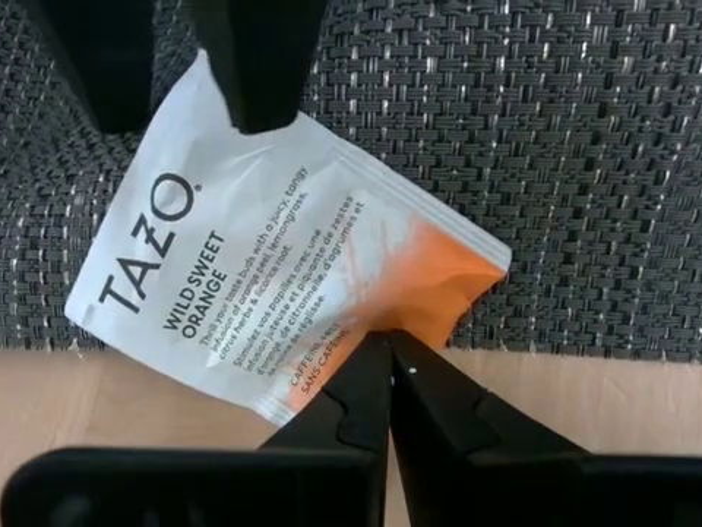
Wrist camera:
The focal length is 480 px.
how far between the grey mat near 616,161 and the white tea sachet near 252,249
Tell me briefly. About 92 millimetres apart.
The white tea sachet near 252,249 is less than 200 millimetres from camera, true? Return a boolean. true
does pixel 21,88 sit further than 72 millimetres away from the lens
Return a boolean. true
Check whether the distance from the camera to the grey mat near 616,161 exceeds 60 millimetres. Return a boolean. true
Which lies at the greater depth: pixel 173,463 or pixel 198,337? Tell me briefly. Probably pixel 198,337.
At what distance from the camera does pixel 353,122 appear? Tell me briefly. I'd say 125 millimetres.
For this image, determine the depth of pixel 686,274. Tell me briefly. The camera is 114 millimetres from pixel 686,274.
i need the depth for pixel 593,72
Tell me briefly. Around 124 millimetres.
